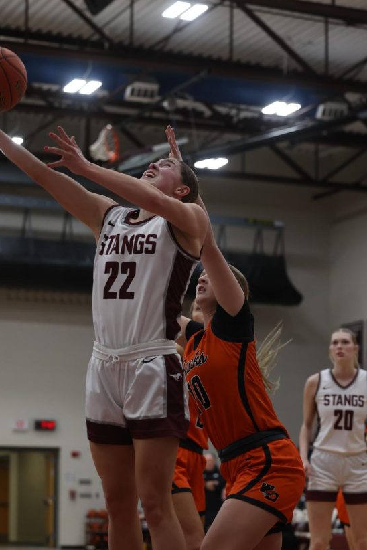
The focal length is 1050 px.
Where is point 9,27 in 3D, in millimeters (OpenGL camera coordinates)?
(-3265, 4626, -19700)

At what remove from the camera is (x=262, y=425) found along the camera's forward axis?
445 cm

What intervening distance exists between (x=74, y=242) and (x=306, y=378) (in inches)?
286

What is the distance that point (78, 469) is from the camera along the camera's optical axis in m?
25.0

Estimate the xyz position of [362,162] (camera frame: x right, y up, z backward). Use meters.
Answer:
(4.59, 2.89, -27.09)

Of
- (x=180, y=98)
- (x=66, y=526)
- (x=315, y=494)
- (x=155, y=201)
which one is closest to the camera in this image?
(x=155, y=201)

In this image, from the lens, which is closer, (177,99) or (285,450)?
(285,450)

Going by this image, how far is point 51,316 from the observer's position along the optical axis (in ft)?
83.3

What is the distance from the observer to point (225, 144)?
22.3m

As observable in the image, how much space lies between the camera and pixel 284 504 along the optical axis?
4.25m

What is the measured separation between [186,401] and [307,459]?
13.1 ft

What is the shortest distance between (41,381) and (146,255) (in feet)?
69.3

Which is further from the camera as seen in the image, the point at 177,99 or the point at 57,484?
the point at 57,484

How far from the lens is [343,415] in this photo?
8.10 m

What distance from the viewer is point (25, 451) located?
27828 mm

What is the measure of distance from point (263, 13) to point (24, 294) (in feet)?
31.5

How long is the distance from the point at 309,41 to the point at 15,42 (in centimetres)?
590

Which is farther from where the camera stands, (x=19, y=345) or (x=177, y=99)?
(x=19, y=345)

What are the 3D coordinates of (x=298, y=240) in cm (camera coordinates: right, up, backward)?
(301, 90, -2763)

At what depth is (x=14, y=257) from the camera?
75.7 feet

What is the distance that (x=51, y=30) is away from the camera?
19.9 m

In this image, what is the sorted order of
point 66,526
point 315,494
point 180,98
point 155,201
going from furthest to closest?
point 66,526 > point 180,98 > point 315,494 > point 155,201

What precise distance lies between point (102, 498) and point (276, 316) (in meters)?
6.65
